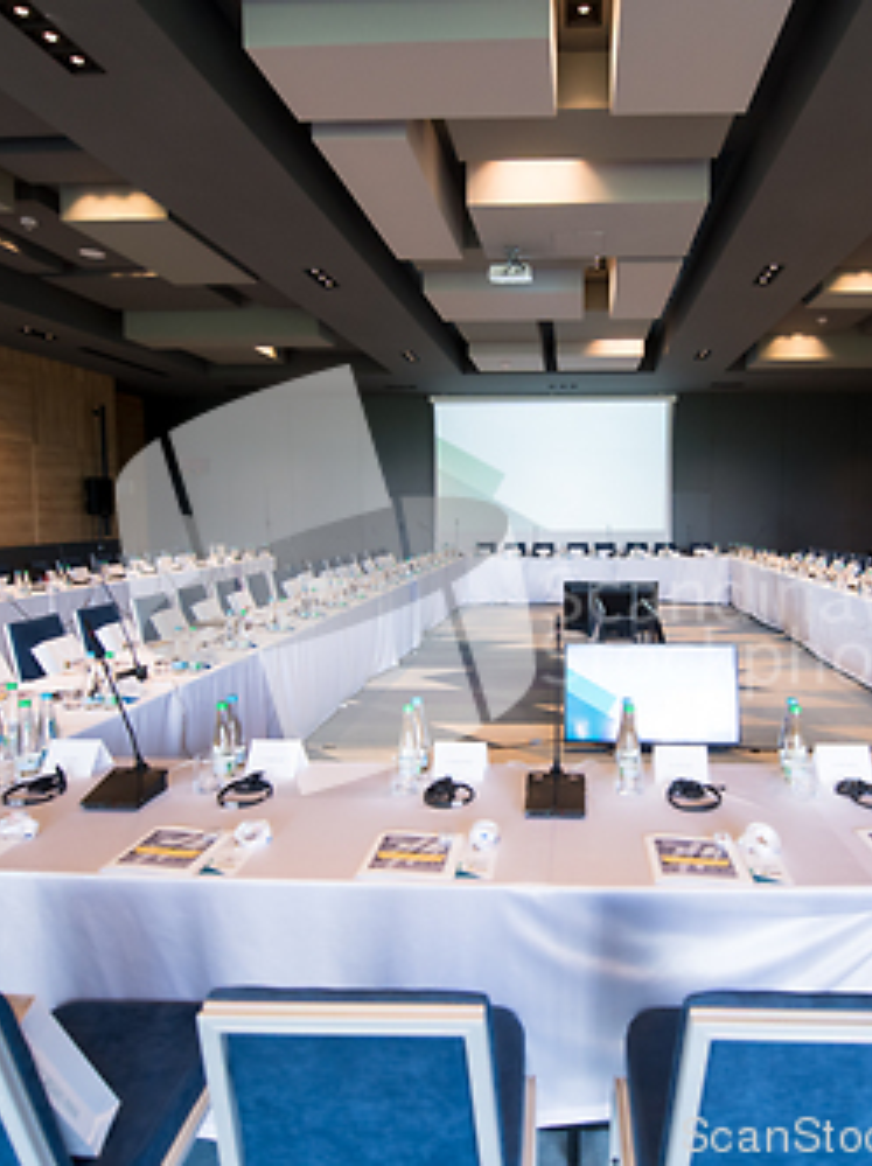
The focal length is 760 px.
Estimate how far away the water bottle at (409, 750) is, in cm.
217.2
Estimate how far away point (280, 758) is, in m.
2.252
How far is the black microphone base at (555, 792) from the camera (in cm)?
203.7
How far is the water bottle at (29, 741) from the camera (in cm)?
230.1
